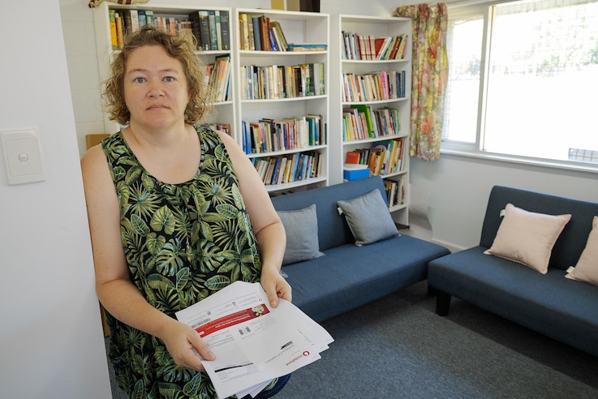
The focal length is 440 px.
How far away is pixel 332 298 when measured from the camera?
2.62 m

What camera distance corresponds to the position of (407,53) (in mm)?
4084

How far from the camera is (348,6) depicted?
12.9 ft

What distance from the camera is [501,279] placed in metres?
2.71

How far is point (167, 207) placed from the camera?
1.10m

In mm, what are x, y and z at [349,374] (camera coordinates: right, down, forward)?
(271, 950, 2445)

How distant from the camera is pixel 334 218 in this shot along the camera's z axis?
334 cm

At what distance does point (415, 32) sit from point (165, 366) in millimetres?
3752

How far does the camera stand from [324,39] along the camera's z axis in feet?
11.4

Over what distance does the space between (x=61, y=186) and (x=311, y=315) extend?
1.86 meters

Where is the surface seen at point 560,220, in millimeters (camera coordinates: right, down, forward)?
(1628, 133, 2844)

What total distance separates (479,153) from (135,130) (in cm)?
348

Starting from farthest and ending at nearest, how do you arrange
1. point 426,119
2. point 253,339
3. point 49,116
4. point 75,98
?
point 426,119, point 75,98, point 253,339, point 49,116

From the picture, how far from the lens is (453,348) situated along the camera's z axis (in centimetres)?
269

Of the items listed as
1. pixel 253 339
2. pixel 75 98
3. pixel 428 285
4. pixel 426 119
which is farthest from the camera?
pixel 426 119

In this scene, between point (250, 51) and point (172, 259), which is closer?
point (172, 259)

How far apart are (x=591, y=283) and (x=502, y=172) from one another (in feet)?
4.31

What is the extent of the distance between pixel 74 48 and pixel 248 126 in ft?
4.09

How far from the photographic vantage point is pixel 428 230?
4.35m

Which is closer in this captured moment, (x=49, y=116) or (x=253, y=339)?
(x=49, y=116)

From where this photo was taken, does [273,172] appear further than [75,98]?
Yes

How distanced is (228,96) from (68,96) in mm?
2215

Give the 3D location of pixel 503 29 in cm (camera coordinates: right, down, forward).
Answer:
(167, -139, 367)
